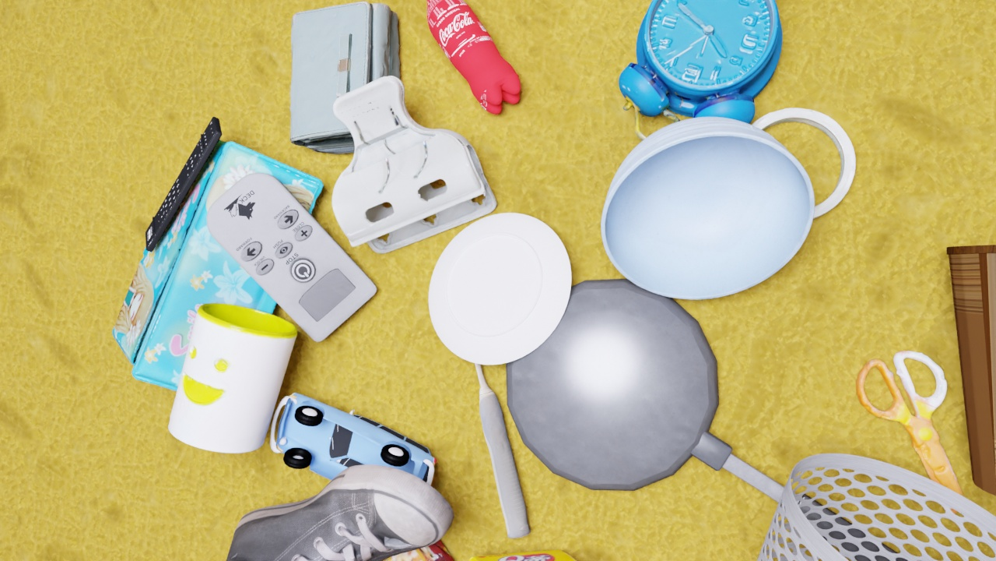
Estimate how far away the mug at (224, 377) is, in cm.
60.7
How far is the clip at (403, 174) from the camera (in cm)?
59.3
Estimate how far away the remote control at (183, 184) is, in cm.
65.5
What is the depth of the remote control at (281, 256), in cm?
62.9
